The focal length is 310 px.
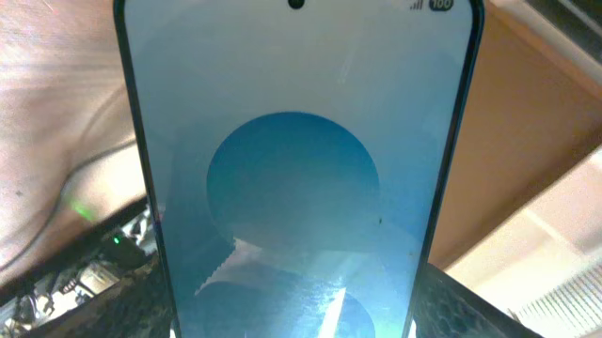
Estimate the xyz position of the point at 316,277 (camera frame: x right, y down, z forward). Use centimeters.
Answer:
(0.4, 3.1, 8.8)

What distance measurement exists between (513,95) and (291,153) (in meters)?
0.94

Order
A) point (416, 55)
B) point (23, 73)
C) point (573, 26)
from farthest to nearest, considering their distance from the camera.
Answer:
point (573, 26) > point (23, 73) > point (416, 55)

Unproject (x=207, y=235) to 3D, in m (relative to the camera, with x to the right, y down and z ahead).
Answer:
(-0.026, 0.018, 0.084)

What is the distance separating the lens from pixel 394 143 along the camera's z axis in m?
0.07

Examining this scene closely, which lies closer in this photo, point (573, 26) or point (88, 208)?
point (88, 208)

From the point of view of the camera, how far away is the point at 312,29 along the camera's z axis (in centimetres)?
6.6

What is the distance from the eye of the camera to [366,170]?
7.7 cm

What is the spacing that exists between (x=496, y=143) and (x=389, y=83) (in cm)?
93.5

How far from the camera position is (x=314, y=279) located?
0.09 meters

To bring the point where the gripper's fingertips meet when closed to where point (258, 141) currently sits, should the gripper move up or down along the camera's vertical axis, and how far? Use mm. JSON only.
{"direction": "up", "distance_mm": 41}

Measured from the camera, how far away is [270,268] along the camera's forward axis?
88 millimetres

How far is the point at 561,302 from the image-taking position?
2662 mm

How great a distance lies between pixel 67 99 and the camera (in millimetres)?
267

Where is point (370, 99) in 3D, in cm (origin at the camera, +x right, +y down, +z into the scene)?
(1.6, -1.6, 7.1)

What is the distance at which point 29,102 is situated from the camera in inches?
9.32

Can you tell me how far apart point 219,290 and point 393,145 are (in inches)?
2.50

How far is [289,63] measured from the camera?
0.227ft

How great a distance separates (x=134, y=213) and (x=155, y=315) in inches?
22.75

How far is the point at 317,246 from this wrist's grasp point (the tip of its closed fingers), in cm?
1.7

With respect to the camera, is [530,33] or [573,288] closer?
[530,33]

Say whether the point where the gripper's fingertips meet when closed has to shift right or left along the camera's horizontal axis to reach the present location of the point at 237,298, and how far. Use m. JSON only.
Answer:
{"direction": "left", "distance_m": 0.018}

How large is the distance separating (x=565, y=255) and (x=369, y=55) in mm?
3636

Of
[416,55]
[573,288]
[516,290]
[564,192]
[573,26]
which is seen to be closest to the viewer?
[416,55]

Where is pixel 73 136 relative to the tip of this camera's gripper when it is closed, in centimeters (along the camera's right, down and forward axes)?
(-23.1, -6.8, 21.4)

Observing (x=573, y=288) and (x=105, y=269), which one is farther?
(x=573, y=288)
